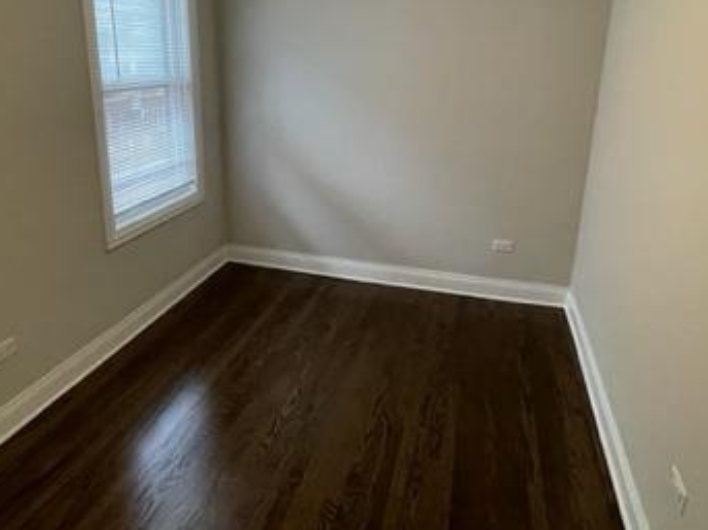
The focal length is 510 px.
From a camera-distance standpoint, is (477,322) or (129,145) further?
(477,322)

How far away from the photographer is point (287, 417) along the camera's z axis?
7.54ft

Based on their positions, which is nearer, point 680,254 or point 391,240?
point 680,254

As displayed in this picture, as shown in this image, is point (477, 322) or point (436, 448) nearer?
point (436, 448)

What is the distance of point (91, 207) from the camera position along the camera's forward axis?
2336mm

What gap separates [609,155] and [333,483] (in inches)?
75.6

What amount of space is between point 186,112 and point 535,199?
2218mm

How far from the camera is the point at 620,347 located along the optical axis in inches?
84.8

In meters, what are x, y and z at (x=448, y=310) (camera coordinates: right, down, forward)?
(0.57, 0.25, 3.26)

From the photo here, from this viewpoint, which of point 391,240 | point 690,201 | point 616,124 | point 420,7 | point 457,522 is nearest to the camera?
point 690,201

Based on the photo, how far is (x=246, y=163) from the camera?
3.50 metres

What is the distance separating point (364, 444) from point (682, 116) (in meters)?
1.63

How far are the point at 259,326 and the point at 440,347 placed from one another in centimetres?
101

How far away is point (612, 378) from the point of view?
2.25 meters

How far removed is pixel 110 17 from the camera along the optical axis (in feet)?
7.38

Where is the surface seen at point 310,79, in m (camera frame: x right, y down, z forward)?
(-0.29, -1.22, 3.14)

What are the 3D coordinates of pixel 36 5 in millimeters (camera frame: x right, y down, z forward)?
(-1267, -1036, 1813)

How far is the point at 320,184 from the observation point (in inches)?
135

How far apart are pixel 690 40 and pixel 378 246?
7.18ft

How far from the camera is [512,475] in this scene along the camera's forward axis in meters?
2.09

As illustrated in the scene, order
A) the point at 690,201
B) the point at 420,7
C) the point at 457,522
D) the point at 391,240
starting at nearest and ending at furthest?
the point at 690,201, the point at 457,522, the point at 420,7, the point at 391,240

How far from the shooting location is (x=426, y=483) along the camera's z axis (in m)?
2.02

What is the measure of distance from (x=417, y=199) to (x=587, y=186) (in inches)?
38.2
